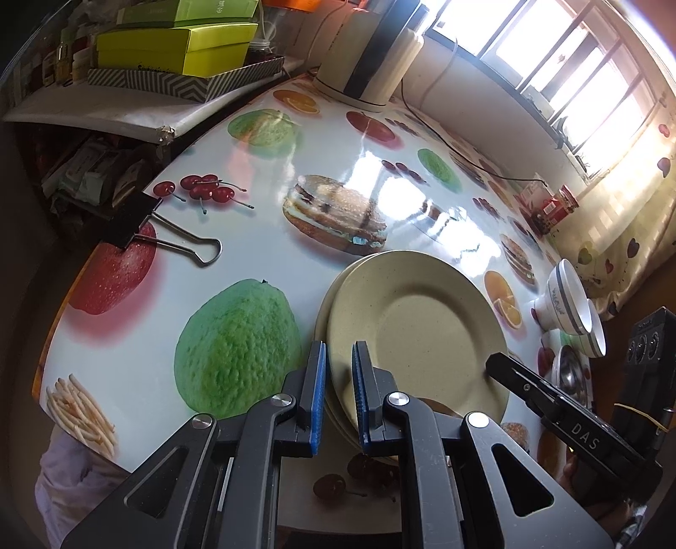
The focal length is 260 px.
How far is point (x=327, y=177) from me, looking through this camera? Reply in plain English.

About 24cm from the camera.

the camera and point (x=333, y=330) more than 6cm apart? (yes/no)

Yes

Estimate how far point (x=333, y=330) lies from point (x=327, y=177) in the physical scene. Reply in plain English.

Roughly 17cm.

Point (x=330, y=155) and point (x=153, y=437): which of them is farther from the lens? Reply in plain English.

Point (x=330, y=155), by depth.

